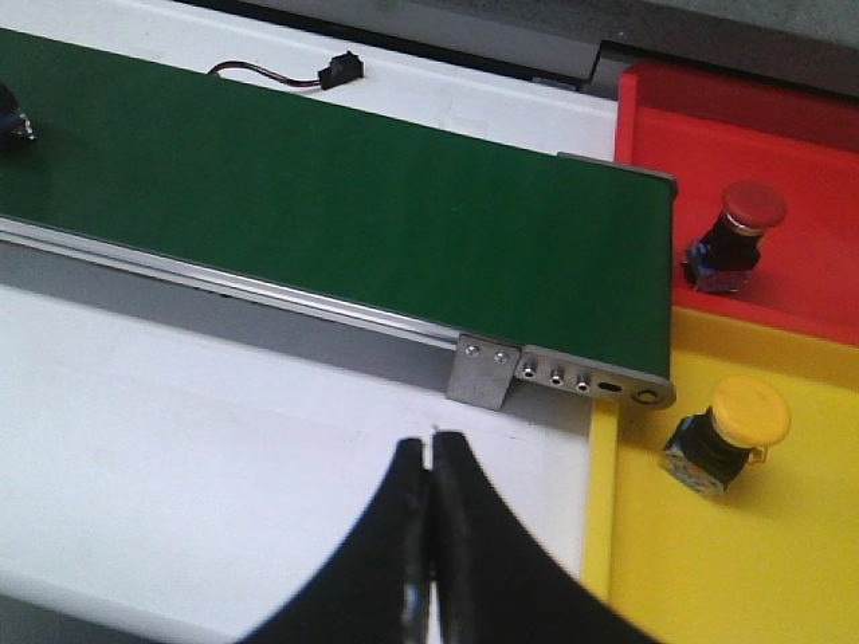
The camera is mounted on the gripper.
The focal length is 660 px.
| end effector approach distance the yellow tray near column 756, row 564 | 18.4 centimeters |
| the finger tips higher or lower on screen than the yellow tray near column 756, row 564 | higher |
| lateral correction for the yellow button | 15.0 centimeters right |
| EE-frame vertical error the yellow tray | 17.9 centimeters down |
